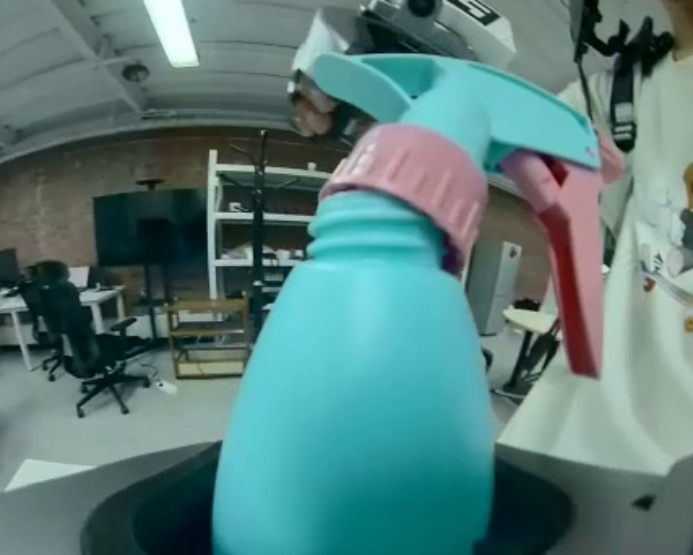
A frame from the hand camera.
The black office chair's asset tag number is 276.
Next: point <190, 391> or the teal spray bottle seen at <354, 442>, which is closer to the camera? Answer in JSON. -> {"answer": "teal spray bottle seen at <354, 442>"}
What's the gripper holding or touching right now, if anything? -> It looks to be at the lower body of the teal spray bottle, with dark gripper parts on both sides, though a firm grip isn't clear.
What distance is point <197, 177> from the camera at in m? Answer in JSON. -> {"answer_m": 2.51}
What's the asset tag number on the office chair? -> The office chair's asset tag number is 276.
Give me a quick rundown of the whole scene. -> A teal spray bottle with a pink collar and trigger fills the foreground, with dark gripper parts around its base. A person in a light top stands on the right. Behind is an office or lab with a brick wall, a large dark screen, white shelving, desks and a black office chair.
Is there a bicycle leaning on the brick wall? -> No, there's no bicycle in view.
